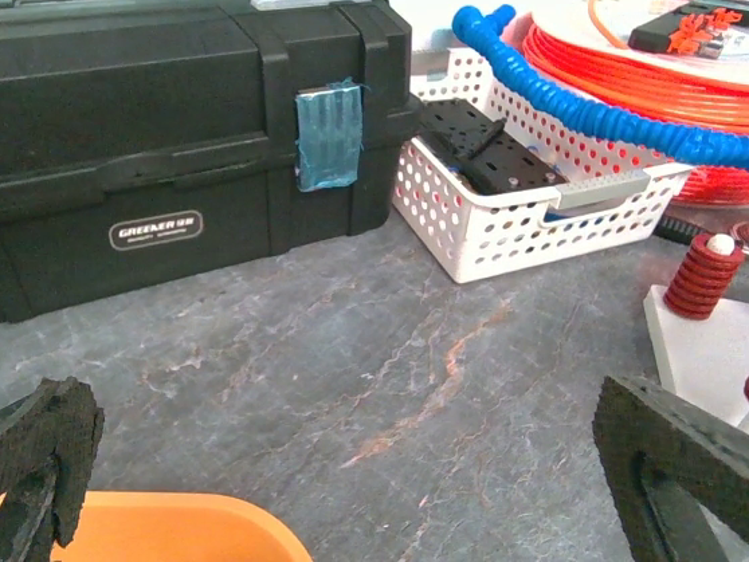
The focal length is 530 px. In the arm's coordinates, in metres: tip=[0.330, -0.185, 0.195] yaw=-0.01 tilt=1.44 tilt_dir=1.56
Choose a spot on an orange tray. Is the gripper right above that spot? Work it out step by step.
Orange tray: pixel (148, 527)
Going straight down, the gripper lands: below the picture
Error right in the picture ~ -0.085 m
Error up in the picture ~ 0.054 m
Picture right, in the arm's axes = (cos(yaw), sin(yaw)) = (cos(-0.01), sin(-0.01)) = (1.000, -0.010)
Picture up, in the arm's axes = (-sin(yaw), cos(yaw)) = (0.010, 1.000)
Move = error right * picture right + error up * picture up = -0.085 * (1.000, -0.010) + 0.054 * (0.010, 1.000) = (-0.084, 0.055) m
New position = tip + move = (0.330, -0.185) + (-0.084, 0.055) = (0.246, -0.130) m
Length of the move = sqrt((-0.084)**2 + 0.055**2) = 0.100 m
Lined up (within 0.02 m)? 0.100 >= 0.02, so no
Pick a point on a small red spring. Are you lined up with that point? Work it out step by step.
Small red spring: pixel (706, 272)
Going straight down, the gripper lands: below the picture
Error right in the picture ~ 0.229 m
Error up in the picture ~ 0.212 m
Picture right, in the arm's axes = (cos(yaw), sin(yaw)) = (cos(-0.01), sin(-0.01)) = (1.000, -0.010)
Picture up, in the arm's axes = (-sin(yaw), cos(yaw)) = (0.010, 1.000)
Move = error right * picture right + error up * picture up = 0.229 * (1.000, -0.010) + 0.212 * (0.010, 1.000) = (0.231, 0.210) m
New position = tip + move = (0.330, -0.185) + (0.231, 0.210) = (0.561, 0.025) m
Length of the move = sqrt(0.231**2 + 0.210**2) = 0.312 m
Lined up (within 0.02 m)? 0.312 >= 0.02, so no
